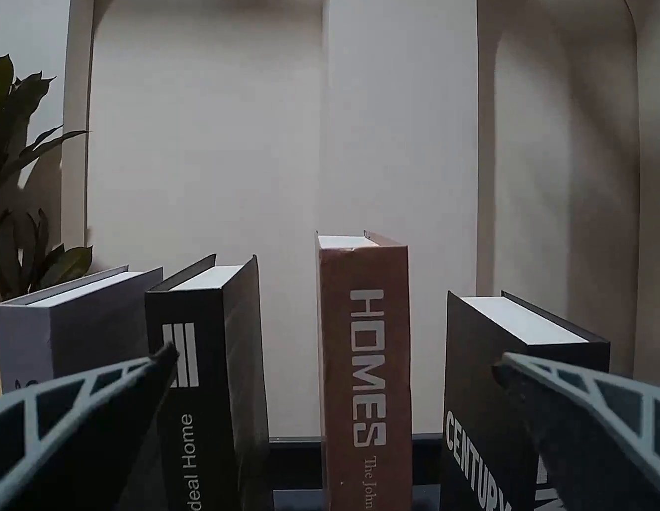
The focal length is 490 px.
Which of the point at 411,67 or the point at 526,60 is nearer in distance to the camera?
the point at 411,67

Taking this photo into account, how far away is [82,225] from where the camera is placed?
1561 millimetres

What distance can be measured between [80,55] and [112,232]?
584 mm

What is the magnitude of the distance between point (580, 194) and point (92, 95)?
71.49 inches

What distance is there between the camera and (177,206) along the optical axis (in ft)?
5.325

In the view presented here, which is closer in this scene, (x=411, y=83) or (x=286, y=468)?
(x=286, y=468)

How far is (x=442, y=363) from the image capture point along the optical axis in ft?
5.151

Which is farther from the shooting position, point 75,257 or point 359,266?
point 75,257

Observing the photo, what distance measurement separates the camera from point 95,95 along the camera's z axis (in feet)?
5.123

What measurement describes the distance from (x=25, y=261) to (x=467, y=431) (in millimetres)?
1406

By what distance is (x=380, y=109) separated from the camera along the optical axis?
1486mm

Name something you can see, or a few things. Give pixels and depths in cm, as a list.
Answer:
- books [363, 425]: 22.4 cm

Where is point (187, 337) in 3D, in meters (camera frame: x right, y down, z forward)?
(-0.064, 0.037, 0.218)

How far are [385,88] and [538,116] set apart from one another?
67.4 centimetres

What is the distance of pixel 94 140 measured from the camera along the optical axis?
5.165 ft

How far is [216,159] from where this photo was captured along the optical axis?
5.325ft

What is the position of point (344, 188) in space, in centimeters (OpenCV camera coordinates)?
(4.2, -20.7, 149.3)

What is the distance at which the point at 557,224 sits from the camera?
1.790m
